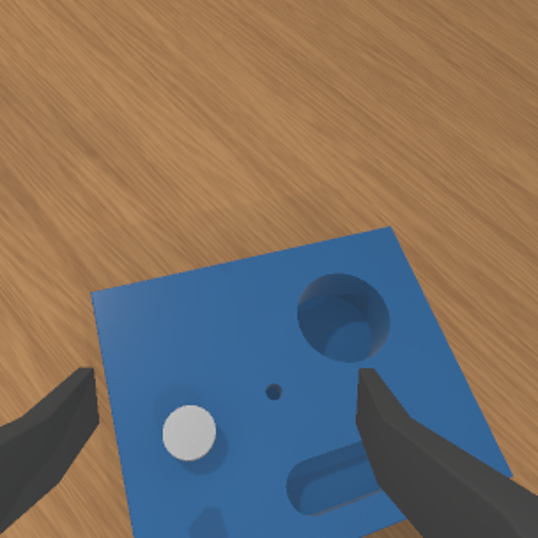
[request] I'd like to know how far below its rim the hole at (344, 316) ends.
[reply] approx. 2.4cm
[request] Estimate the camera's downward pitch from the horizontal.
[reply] approx. 62 degrees
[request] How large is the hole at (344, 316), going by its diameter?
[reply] approx. 4.0cm
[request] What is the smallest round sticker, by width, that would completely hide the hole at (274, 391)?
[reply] approx. 0.6cm
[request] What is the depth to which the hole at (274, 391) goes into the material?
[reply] approx. 0.7cm
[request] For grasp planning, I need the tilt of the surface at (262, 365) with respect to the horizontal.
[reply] approx. 0 degrees
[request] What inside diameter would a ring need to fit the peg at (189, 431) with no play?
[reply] approx. 1.8cm
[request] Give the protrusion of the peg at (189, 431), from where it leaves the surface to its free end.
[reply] approx. 0.7cm
